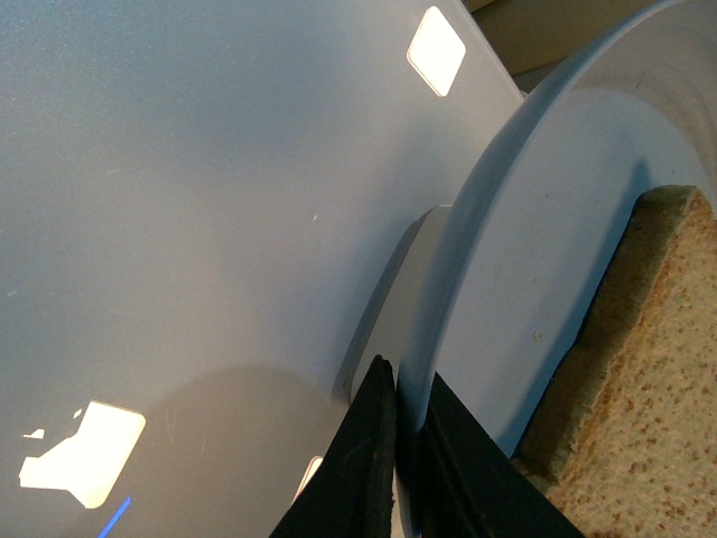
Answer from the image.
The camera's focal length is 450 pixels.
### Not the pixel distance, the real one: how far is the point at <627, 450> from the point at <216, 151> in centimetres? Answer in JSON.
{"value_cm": 32.0}

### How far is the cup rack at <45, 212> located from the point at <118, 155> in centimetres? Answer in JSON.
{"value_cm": null}

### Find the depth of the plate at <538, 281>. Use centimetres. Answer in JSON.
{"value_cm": 12.8}

